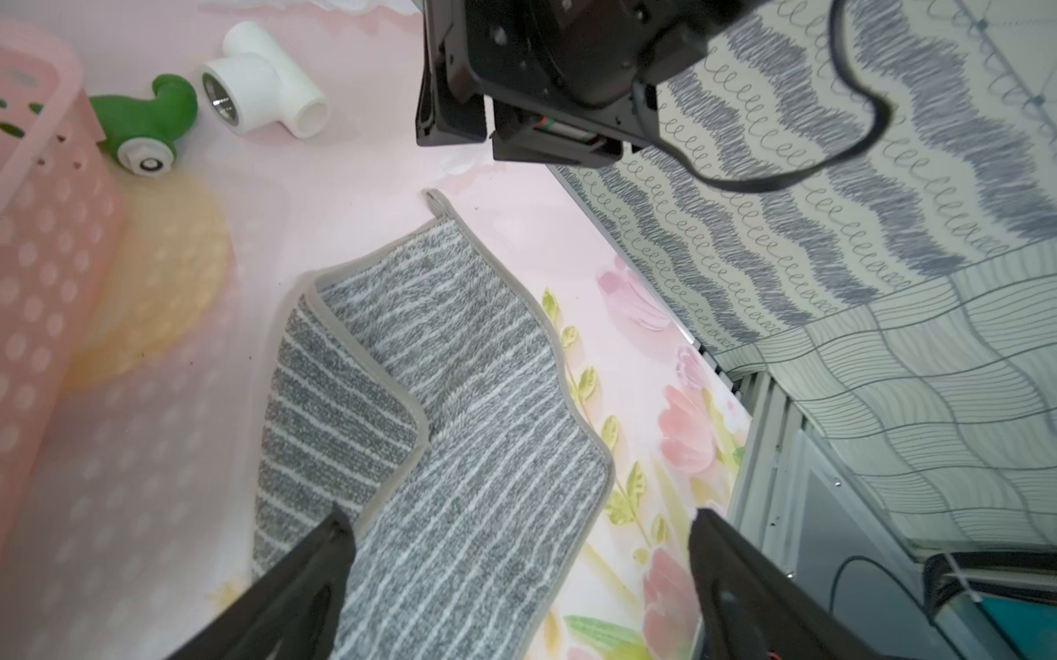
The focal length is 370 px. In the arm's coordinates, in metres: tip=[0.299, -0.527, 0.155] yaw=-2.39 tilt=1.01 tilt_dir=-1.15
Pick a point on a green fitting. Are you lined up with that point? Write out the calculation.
Green fitting: at (141, 125)
Going straight down, the gripper lands at: (407, 525)
Error right in the picture ≈ -0.170 m
Error up in the picture ≈ 0.178 m
Picture right, in the arm's axes = (cos(yaw), sin(yaw)) = (cos(-2.39), sin(-2.39)) = (-0.731, -0.683)
Picture up, in the arm's axes = (-sin(yaw), cos(yaw)) = (0.683, -0.731)
Move = error right × picture right + error up × picture up = -0.170 × (-0.731, -0.683) + 0.178 × (0.683, -0.731) = (0.246, -0.014) m
Goal = tip + move = (0.299, -0.527) + (0.246, -0.014) = (0.545, -0.541) m
Distance to move = √(0.246² + (-0.014)²) = 0.246 m
Lined up (within 0.02 m)? 0.246 ≥ 0.02, so no
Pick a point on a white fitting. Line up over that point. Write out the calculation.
White fitting: at (259, 88)
Going straight down, the gripper lands at: (407, 525)
Error right in the picture ≈ -0.129 m
Error up in the picture ≈ 0.226 m
Picture right, in the arm's axes = (cos(yaw), sin(yaw)) = (cos(-2.39), sin(-2.39)) = (-0.731, -0.683)
Picture up, in the arm's axes = (-sin(yaw), cos(yaw)) = (0.683, -0.731)
Move = error right × picture right + error up × picture up = -0.129 × (-0.731, -0.683) + 0.226 × (0.683, -0.731) = (0.249, -0.077) m
Goal = tip + move = (0.299, -0.527) + (0.249, -0.077) = (0.548, -0.604) m
Distance to move = √(0.249² + (-0.077)²) = 0.261 m
Lined up before moving (within 0.02 m)? 0.261 ≥ 0.02, so no
